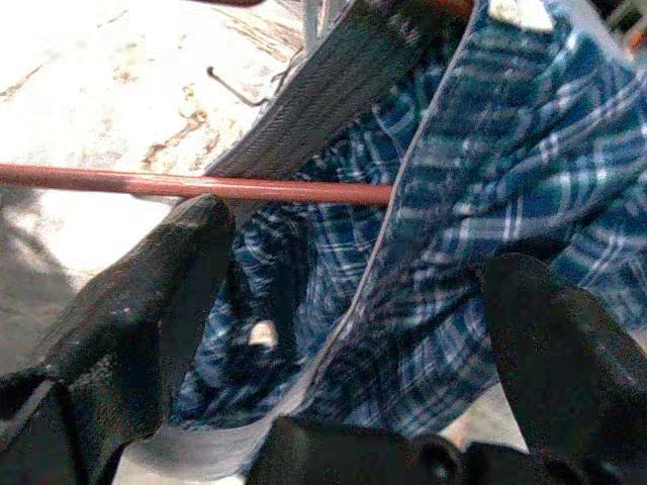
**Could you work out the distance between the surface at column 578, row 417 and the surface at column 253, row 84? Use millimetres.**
Approximately 1378 millimeters

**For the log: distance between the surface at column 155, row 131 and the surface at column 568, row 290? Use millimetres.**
Approximately 1115 millimeters

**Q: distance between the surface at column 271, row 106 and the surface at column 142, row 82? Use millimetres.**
Approximately 1159 millimeters

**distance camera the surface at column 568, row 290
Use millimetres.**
Approximately 76 millimeters

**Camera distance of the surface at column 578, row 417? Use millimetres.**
Approximately 66 millimeters

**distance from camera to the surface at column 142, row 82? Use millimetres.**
Approximately 1118 millimeters

